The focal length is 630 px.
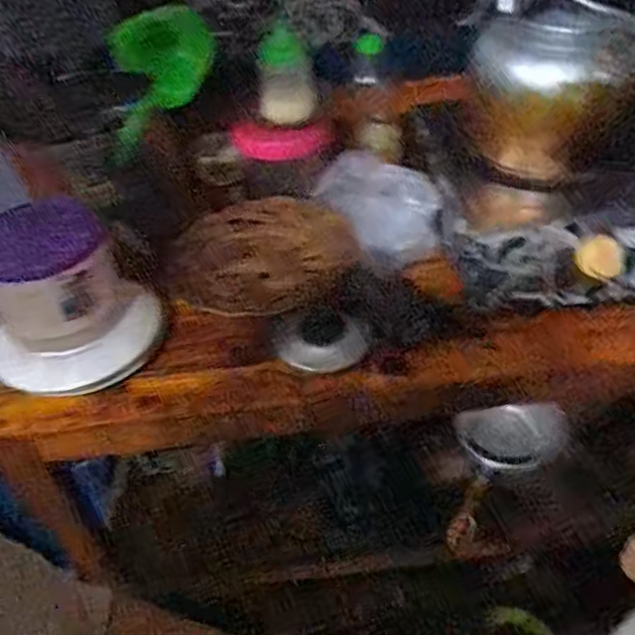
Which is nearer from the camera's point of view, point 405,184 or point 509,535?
point 405,184

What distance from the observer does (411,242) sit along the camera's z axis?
2.867ft

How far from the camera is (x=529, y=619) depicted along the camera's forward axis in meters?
1.05

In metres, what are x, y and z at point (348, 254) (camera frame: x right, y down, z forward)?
(0.044, -0.088, 0.886)

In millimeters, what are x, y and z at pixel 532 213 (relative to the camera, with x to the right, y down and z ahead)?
(278, -134, 816)

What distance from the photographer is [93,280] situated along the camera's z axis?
68.1 centimetres

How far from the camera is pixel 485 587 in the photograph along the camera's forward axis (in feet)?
3.50

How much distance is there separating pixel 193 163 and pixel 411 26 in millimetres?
456

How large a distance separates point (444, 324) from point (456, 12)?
1.980 ft

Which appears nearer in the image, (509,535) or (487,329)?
(487,329)

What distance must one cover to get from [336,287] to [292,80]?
1.129 feet

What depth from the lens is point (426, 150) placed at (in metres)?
0.88

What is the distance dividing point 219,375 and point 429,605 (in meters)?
0.60

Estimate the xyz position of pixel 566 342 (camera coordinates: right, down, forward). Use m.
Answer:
(0.303, 0.031, 0.771)

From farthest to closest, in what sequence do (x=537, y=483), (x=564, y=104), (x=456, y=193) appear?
(x=537, y=483) → (x=456, y=193) → (x=564, y=104)

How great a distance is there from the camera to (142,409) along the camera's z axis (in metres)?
0.75

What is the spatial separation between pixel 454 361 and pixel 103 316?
1.362ft

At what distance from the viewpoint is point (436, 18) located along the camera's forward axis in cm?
107.6

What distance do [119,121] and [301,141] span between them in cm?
25.5

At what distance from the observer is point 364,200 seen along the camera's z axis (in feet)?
2.94

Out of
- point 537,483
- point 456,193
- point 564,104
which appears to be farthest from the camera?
point 537,483

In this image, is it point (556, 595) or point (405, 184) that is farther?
point (556, 595)

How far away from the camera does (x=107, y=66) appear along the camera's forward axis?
0.63 m
